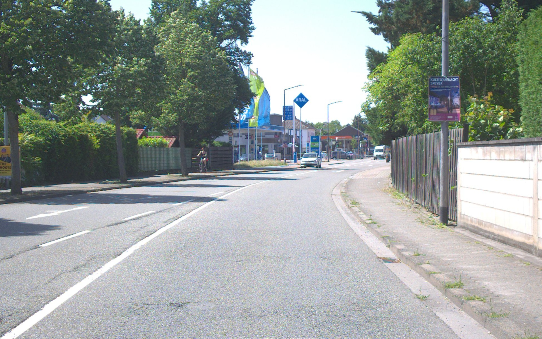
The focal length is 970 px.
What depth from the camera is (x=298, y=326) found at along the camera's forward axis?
8.52m

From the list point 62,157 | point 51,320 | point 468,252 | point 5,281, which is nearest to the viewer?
point 51,320

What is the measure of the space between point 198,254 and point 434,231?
16.8ft

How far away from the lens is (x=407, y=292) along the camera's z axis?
10.7m

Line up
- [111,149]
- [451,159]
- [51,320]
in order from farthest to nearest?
1. [111,149]
2. [451,159]
3. [51,320]

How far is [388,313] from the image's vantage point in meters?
9.23

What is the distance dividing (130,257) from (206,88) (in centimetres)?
3921

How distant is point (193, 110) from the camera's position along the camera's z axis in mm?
53729

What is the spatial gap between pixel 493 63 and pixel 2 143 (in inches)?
825

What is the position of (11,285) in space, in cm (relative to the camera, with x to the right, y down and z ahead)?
(-290, 133, 1085)

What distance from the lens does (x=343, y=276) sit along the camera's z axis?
11939mm

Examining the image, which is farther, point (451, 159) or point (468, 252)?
point (451, 159)

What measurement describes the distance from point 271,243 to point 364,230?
3.56 meters

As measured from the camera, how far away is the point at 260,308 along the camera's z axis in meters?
9.38

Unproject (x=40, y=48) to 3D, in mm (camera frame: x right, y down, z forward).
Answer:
(-6614, -3372, 27989)

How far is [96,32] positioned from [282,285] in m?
20.9

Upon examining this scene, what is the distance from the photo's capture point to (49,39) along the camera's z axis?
29849mm

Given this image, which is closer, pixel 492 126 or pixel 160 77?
pixel 492 126

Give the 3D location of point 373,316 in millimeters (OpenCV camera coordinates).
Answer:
(960, 1386, 8956)

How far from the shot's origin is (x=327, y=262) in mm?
13481

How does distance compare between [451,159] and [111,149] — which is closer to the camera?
[451,159]

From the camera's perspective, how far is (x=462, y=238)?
16.0 meters

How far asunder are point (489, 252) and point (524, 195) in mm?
968
